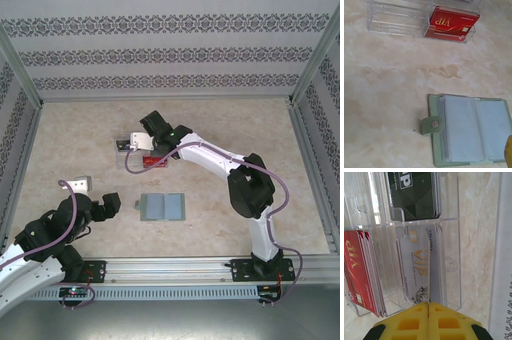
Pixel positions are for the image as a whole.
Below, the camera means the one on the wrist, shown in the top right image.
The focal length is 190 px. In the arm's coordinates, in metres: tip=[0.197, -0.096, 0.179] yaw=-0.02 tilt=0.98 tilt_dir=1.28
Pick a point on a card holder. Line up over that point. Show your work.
Card holder: at (475, 130)
Where the gripper would land: (357, 159)
Gap right in the picture: about 0.175 m
Gap up in the picture: about 0.045 m
Picture right, in the arm's axes = (cos(yaw), sin(yaw)) = (cos(-0.02), sin(-0.02)) = (1.000, -0.020)
Picture up, in the arm's axes = (-sin(yaw), cos(yaw)) = (0.020, 1.000)
Move = gap right * picture right + gap up * picture up = 0.175 * (1.000, -0.020) + 0.045 * (0.020, 1.000) = (0.176, 0.041) m
Target = tip + move = (0.197, -0.096) + (0.176, 0.041) = (0.373, -0.055) m
Distance to move = sqrt(0.176^2 + 0.041^2) = 0.181 m
Lined up before moving (within 0.02 m)? 0.181 >= 0.02, so no
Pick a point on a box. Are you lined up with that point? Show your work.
Box: at (396, 19)
Where the gripper would land: (357, 159)
Gap right in the picture: about 0.041 m
Gap up in the picture: about 0.232 m
Picture right, in the arm's axes = (cos(yaw), sin(yaw)) = (cos(-0.02), sin(-0.02)) = (1.000, -0.020)
Picture up, in the arm's axes = (-sin(yaw), cos(yaw)) = (0.020, 1.000)
Move = gap right * picture right + gap up * picture up = 0.041 * (1.000, -0.020) + 0.232 * (0.020, 1.000) = (0.046, 0.231) m
Target = tip + move = (0.197, -0.096) + (0.046, 0.231) = (0.243, 0.135) m
Distance to move = sqrt(0.046^2 + 0.231^2) = 0.236 m
Lined up (within 0.02 m)? 0.236 >= 0.02, so no
